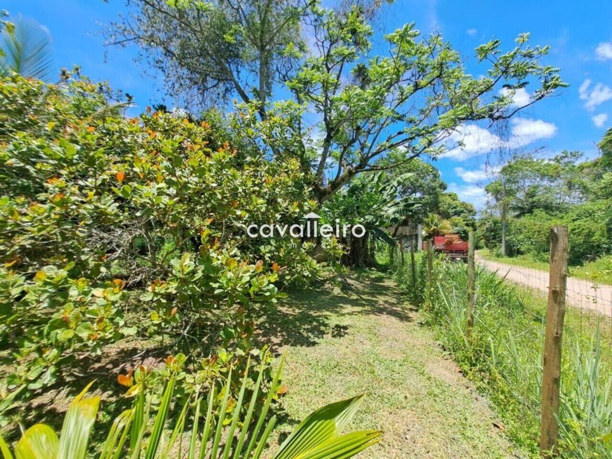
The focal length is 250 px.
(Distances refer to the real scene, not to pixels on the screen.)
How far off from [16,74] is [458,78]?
28.9 ft

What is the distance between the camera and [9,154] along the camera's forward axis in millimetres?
2189

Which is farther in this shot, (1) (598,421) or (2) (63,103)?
(2) (63,103)

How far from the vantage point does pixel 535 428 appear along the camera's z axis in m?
2.16

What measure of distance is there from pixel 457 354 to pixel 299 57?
29.5ft

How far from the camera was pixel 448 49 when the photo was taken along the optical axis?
6.64m

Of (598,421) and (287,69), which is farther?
(287,69)

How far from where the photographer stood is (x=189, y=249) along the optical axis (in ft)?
12.2

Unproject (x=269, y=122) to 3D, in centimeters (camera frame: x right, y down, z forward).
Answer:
(-80, -234, 552)

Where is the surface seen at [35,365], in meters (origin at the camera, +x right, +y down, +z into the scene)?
(-1.66, 0.84, 1.55)

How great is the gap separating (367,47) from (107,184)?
327 inches

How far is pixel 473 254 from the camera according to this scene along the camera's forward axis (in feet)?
12.6

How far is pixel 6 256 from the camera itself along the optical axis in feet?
6.48

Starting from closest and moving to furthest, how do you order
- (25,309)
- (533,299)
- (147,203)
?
(25,309) → (147,203) → (533,299)

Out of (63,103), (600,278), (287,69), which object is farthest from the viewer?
(287,69)

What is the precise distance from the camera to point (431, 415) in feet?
8.30

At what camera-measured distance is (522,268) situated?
5453mm

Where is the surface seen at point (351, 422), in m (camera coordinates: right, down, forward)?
(0.45, 1.89, 2.45)

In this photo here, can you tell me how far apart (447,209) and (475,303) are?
34979 mm

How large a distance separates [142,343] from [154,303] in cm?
170

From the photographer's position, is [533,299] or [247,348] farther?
[533,299]

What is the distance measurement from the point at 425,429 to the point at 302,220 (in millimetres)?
3804

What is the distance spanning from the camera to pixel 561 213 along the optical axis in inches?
898
